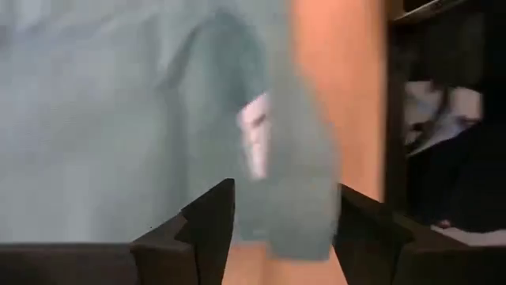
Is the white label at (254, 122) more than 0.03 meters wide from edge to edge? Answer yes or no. no
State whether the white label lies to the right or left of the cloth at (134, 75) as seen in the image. right
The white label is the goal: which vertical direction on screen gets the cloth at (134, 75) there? down
